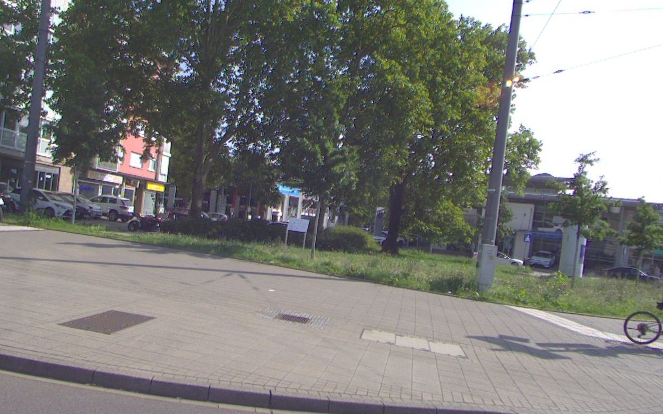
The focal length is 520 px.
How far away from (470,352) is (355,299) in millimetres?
3920

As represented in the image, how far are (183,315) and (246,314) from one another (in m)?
1.30

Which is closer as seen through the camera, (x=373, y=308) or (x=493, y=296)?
(x=373, y=308)

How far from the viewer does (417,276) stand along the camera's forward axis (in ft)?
53.4

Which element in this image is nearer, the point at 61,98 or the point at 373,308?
the point at 373,308

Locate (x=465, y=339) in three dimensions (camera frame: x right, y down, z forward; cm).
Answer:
(225, 217, 899)

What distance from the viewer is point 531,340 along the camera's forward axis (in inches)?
387

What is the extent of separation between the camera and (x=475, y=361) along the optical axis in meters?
7.49

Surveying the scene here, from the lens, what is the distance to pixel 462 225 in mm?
39367

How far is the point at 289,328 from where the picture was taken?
7.75 metres

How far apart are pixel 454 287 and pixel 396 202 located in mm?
25066

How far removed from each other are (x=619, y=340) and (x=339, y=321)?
6411 mm

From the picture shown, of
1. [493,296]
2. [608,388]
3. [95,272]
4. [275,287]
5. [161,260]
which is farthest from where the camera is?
[493,296]

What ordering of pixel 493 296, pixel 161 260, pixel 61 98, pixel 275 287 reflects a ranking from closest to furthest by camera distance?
pixel 275 287 → pixel 161 260 → pixel 493 296 → pixel 61 98

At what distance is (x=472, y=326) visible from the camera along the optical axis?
1044 cm

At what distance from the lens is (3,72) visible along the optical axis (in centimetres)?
2067

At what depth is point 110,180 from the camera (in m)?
43.0

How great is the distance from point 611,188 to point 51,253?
65.5 feet

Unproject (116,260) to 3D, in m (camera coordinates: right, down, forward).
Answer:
(-5.26, 1.25, 12.38)

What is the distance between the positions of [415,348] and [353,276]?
714 cm

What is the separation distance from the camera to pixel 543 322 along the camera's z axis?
40.4 ft

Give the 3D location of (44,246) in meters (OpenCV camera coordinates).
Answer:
(-7.49, 0.98, 13.08)
